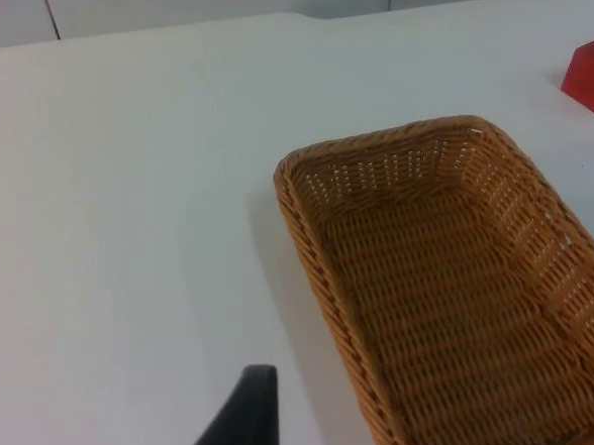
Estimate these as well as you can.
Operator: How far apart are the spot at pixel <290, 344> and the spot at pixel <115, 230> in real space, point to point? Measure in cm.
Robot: around 18.5 centimeters
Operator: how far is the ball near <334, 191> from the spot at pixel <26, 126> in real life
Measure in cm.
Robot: I can't see the ball here.
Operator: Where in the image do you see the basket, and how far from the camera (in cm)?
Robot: <387, 136>, 51.1 centimeters
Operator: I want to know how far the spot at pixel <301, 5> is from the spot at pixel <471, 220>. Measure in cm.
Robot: around 38.1 centimeters
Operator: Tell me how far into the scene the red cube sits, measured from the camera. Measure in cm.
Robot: around 61.5 centimeters
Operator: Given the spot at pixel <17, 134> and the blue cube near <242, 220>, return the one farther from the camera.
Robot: I can't see the blue cube here.
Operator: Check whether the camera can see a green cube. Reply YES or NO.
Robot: NO
